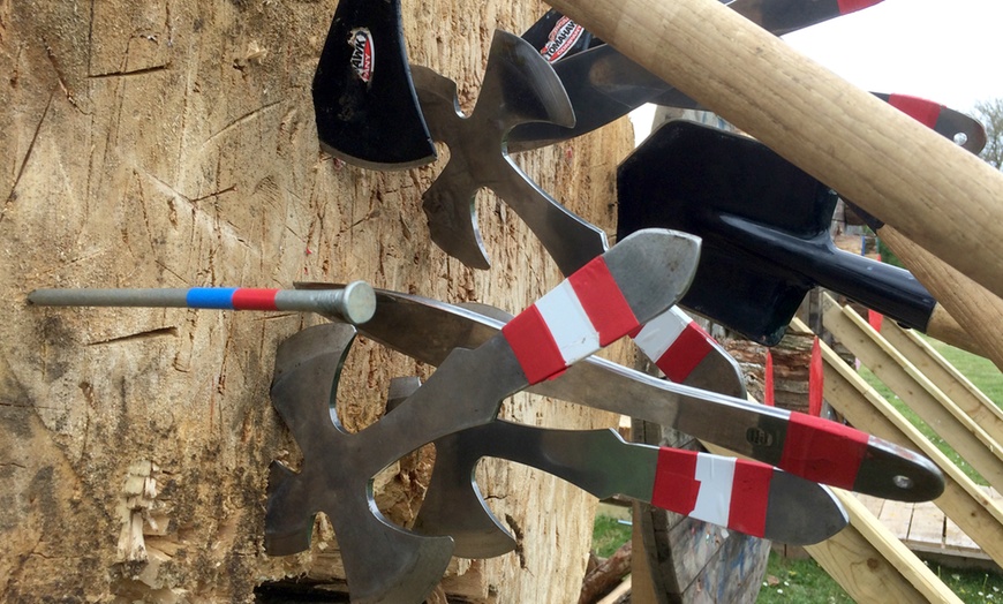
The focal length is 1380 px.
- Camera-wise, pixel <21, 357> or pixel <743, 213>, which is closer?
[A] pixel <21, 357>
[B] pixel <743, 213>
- [A] pixel <21, 357>
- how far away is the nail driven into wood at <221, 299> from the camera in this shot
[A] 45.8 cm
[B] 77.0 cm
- [B] 77.0 cm
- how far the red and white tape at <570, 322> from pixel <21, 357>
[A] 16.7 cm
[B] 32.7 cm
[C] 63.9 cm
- [B] 32.7 cm
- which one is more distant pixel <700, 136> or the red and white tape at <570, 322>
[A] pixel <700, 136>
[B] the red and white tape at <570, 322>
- [A] pixel <700, 136>
